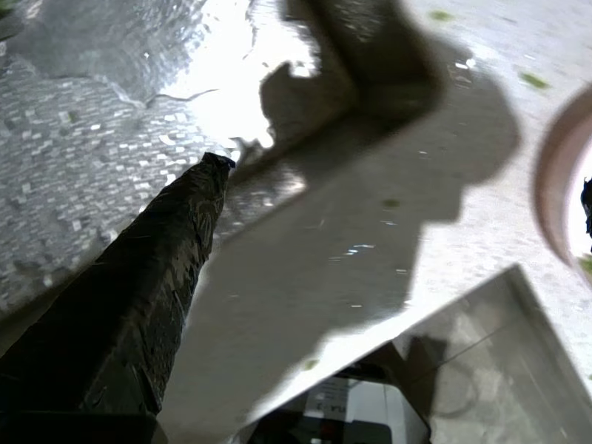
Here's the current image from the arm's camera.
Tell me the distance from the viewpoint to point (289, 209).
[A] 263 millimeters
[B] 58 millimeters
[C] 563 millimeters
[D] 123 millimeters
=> [A]
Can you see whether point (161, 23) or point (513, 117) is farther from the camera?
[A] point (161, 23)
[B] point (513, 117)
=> [A]
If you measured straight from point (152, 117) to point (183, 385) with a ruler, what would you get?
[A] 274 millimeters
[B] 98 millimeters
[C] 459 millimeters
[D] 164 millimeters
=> [A]
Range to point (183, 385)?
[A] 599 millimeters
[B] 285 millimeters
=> [B]
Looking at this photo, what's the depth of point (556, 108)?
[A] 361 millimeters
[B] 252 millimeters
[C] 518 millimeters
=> [B]
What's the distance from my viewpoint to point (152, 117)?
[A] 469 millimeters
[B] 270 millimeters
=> [A]
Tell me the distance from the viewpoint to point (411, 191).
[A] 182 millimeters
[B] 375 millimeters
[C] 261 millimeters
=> [C]
